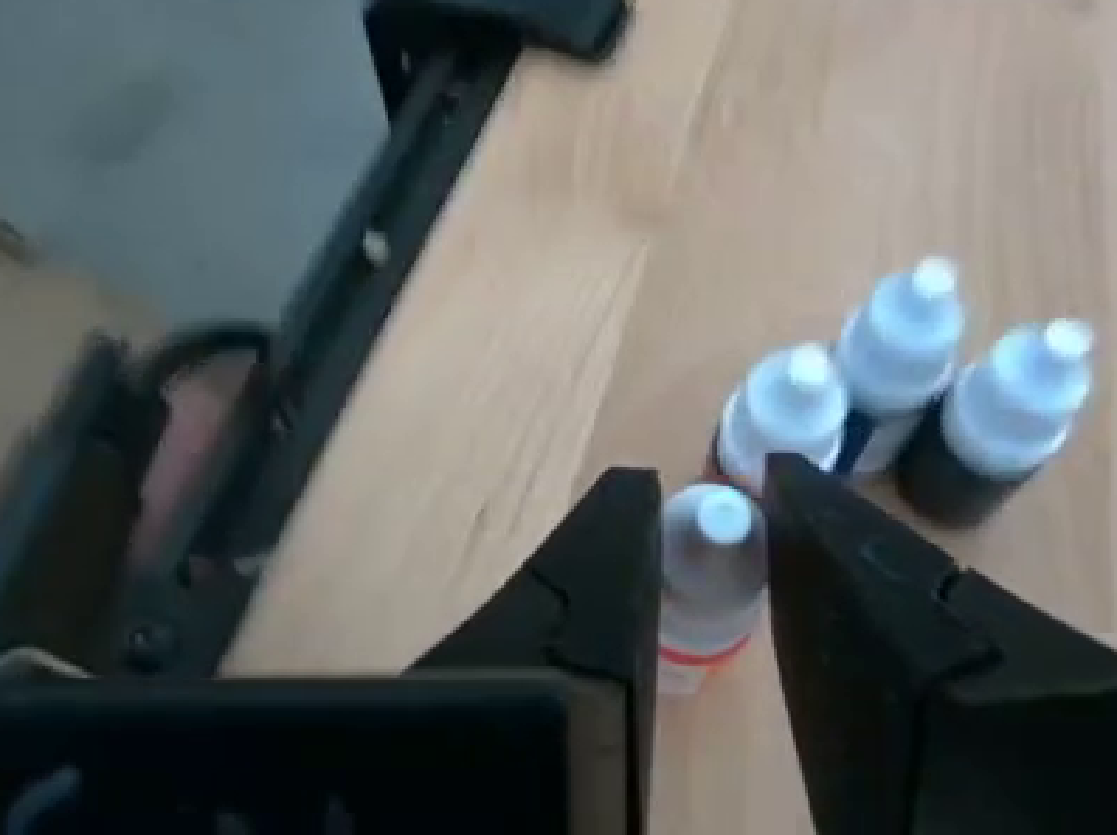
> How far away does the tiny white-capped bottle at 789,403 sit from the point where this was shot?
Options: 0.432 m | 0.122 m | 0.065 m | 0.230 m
0.122 m
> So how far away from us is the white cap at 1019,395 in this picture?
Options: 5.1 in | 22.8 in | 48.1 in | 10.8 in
5.1 in
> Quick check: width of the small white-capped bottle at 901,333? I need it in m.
0.017 m
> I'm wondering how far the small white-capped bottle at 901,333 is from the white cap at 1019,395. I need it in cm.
1.9 cm
